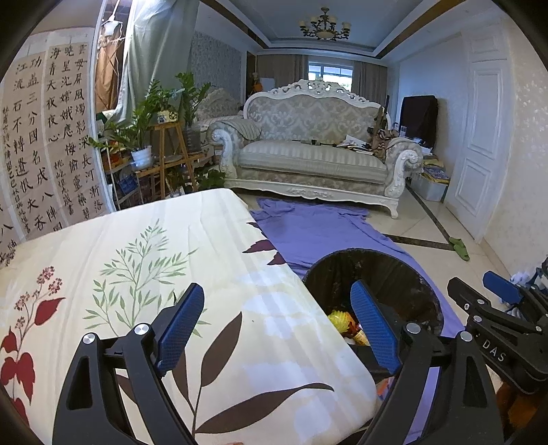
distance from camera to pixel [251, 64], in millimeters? Close to 4264 mm.
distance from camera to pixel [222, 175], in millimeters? Close to 1698 mm.
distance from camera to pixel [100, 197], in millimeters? Close to 910 mm.
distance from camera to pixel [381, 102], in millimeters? Close to 4360 mm.
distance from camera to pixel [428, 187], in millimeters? Close to 2074 mm.
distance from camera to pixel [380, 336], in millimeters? Close to 73 mm.
